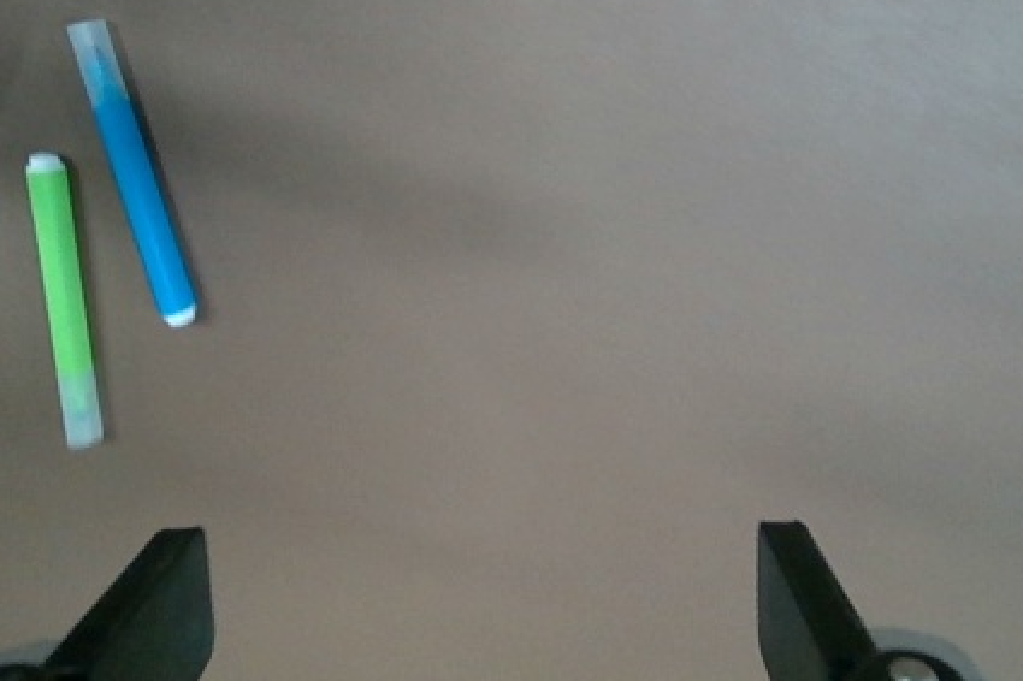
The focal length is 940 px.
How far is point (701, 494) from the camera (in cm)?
42.8
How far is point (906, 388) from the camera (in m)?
0.413
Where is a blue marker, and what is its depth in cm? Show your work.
Position in the image: (145, 210)
Edge pixels: (85, 23), (183, 325)
Size in the image = √((183 − 85)² + (325 − 23)²) = 318 px
Physical size ≈ 13.1 cm
Depth = focal length × physical size ÷ size in the image = 940 × 13.1 ÷ 318 = 38.7 cm
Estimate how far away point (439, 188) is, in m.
0.396
